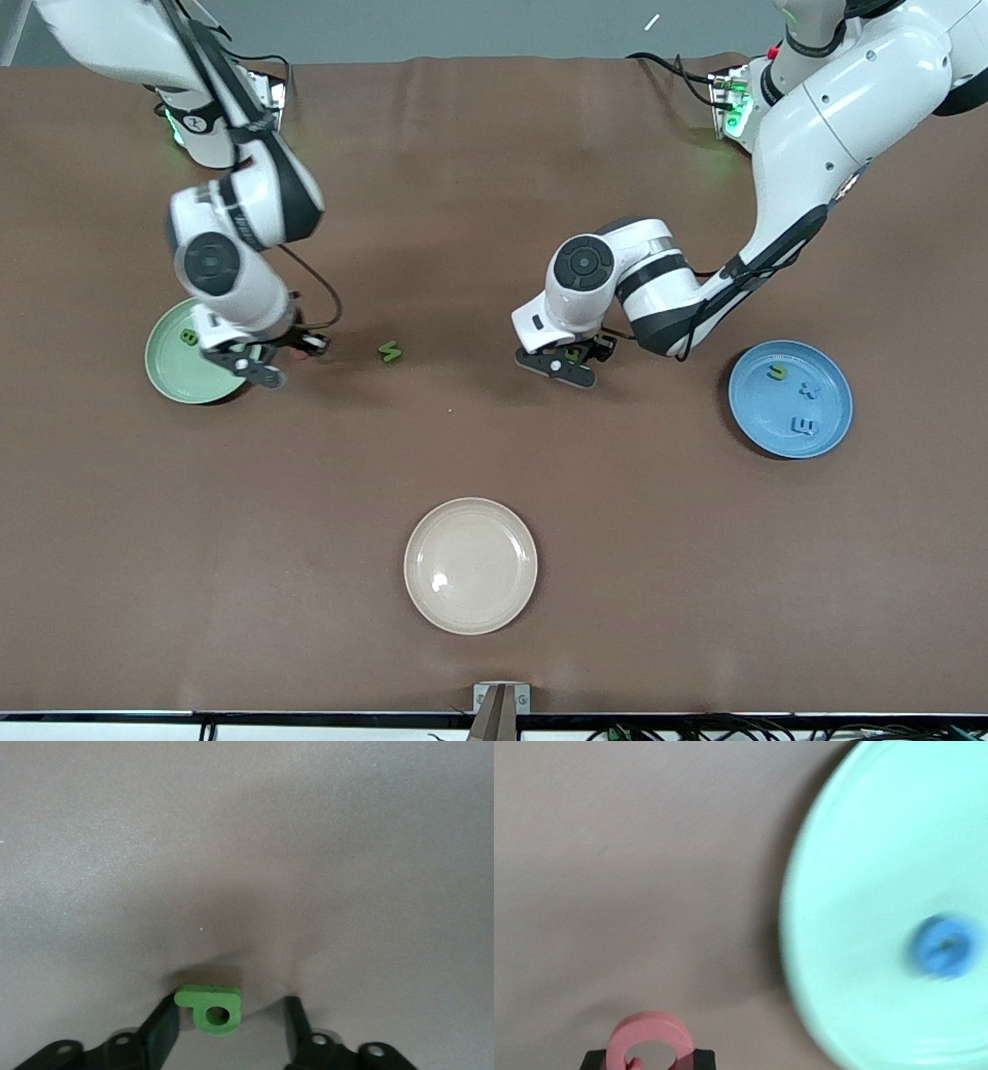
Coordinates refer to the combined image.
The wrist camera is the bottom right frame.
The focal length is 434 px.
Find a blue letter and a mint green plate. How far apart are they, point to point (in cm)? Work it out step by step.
Blue letter: at (943, 947), depth ≈ 21.0 cm
Mint green plate: at (876, 902), depth ≈ 20.8 cm
Offset across the image ≈ 4.1 cm
Depth offset = 21.0 - 20.8 = 0.2 cm
Distance = √(offset across the image² + depth offset²) = √(4.1² + 0.2²) = 4.1 cm
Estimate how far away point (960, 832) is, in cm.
20.3
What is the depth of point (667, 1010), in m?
0.22
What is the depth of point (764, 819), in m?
0.20
